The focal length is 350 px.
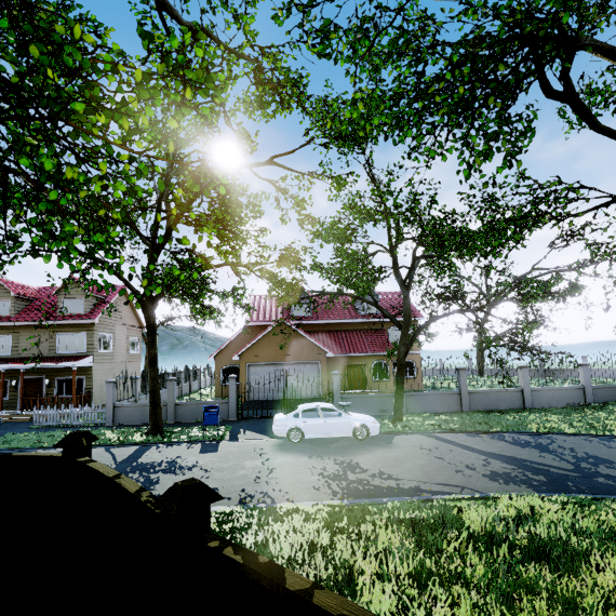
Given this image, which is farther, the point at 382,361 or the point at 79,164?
the point at 382,361

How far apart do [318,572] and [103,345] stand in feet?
81.7

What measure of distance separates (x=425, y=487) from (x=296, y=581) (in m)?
9.05

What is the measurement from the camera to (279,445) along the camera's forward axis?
540 inches

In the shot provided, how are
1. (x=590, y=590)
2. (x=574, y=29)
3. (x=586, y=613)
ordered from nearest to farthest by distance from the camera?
(x=586, y=613) < (x=590, y=590) < (x=574, y=29)

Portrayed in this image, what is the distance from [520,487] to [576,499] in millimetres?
1128

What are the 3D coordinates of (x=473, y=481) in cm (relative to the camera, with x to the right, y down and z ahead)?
(451, 475, 946)

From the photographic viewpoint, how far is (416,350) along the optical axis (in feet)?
101

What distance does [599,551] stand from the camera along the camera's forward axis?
552cm

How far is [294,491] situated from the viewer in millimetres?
9020

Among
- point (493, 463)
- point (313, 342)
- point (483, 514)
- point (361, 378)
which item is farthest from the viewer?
point (361, 378)

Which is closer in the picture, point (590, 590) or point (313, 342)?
point (590, 590)

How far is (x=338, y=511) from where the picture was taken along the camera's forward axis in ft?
25.1

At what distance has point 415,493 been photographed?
8.78m

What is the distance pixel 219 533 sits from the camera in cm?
669

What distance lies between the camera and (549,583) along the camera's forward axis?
456 cm

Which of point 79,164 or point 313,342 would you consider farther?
point 313,342

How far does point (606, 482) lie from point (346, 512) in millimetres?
7114

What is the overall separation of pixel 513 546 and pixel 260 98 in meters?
14.1

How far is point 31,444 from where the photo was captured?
586 inches

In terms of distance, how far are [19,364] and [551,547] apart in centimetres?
2666

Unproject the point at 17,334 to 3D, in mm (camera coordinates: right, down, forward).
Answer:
(-19945, 1863, 22943)

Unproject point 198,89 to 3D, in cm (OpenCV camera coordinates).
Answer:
(-135, -267, 427)
